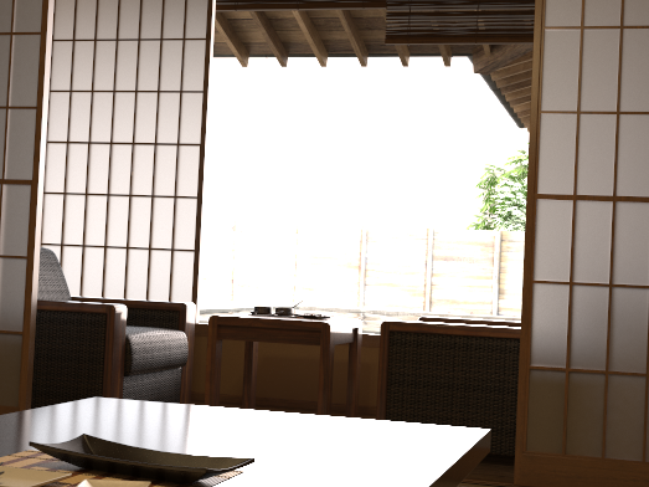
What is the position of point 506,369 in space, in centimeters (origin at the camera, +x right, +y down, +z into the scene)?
(69, 47, 412)

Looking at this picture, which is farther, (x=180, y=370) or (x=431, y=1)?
(x=431, y=1)

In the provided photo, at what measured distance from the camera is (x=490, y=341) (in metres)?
4.15

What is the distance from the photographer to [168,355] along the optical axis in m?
5.03

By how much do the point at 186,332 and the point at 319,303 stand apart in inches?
267

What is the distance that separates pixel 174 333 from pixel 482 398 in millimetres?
1644

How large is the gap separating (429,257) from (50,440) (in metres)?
9.80

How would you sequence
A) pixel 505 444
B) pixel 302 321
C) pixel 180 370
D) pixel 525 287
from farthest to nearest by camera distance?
pixel 180 370 → pixel 302 321 → pixel 505 444 → pixel 525 287

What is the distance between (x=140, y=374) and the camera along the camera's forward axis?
4.86 meters

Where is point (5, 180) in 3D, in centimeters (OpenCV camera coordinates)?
(-126, -25, 438)

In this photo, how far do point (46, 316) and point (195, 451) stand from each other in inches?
111

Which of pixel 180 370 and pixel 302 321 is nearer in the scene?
pixel 302 321

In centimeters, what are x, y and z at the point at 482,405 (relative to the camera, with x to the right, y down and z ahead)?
(60, 61, 414)

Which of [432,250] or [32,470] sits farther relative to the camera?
[432,250]

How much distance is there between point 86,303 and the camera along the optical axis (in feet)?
15.2

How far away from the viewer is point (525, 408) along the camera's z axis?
3776mm

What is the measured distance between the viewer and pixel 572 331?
21.0 ft

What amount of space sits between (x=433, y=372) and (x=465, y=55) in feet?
12.1

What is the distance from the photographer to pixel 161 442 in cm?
209

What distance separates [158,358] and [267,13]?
3055mm

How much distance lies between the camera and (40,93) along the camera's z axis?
434 centimetres

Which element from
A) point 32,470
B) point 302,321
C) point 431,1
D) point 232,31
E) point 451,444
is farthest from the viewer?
point 232,31

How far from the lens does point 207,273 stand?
12442 millimetres
